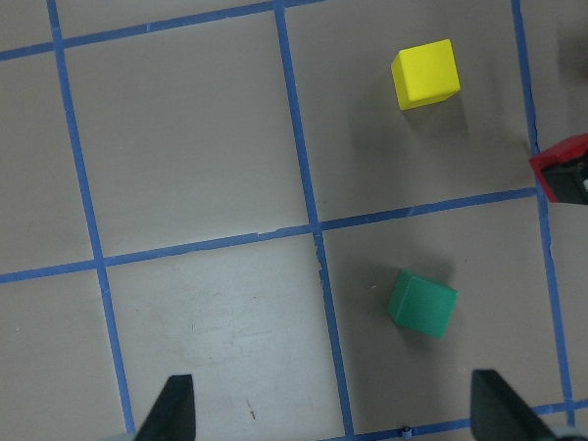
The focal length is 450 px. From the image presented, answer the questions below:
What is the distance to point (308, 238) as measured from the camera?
48.4 centimetres

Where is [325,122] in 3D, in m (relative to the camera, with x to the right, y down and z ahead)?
(0.033, -0.102, 0.476)

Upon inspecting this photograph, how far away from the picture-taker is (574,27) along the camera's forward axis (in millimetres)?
466

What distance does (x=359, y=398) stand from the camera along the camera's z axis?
49.2 cm

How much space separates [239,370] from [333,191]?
8.62 inches

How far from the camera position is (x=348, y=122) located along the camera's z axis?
476 mm

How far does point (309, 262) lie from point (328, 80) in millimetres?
192

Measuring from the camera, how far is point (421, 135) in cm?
47.5

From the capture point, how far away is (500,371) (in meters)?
0.488

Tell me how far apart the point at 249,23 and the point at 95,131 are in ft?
0.652

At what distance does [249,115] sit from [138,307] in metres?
0.238

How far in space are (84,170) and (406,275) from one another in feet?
1.162

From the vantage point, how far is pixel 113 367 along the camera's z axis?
0.496 metres

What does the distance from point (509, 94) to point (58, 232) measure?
49.8cm

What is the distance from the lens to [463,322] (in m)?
0.485

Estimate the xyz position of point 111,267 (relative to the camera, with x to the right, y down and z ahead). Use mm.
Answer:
(-197, 50, 490)

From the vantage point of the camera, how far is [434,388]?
0.490 m

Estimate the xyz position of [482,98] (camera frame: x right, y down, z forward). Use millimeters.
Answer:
(196, -127, 472)
